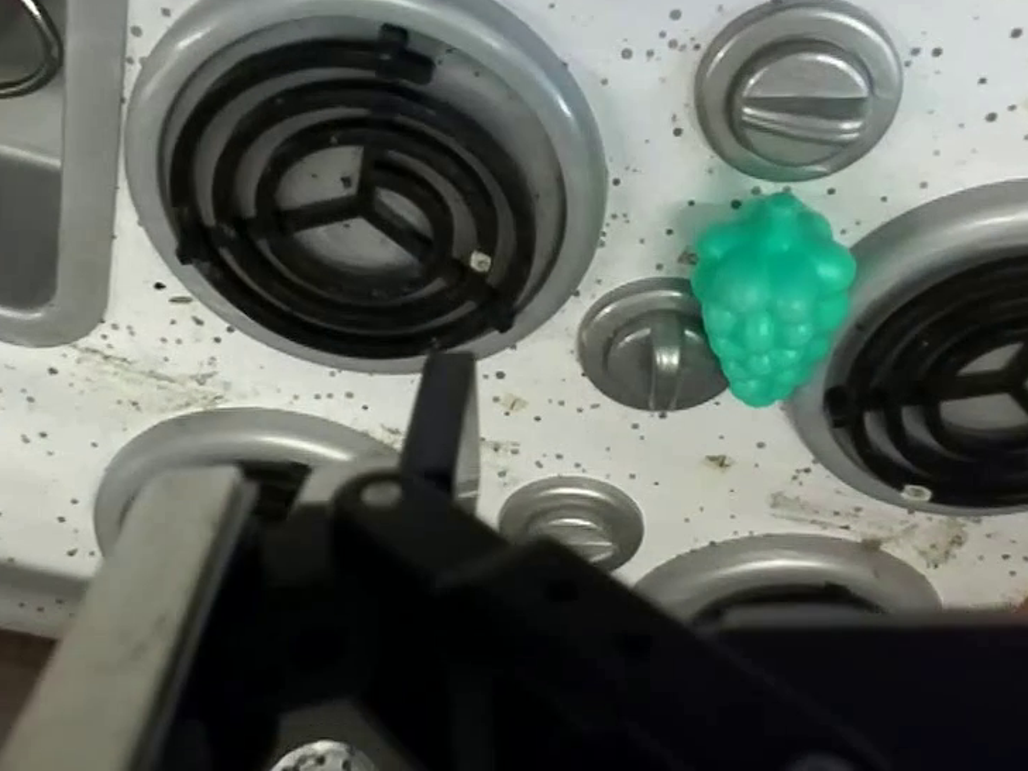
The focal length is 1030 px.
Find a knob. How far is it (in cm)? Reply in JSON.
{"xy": [798, 82], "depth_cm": 26.3}
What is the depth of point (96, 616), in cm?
9.4
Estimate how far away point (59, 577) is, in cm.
41.3
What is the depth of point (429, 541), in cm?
10.5
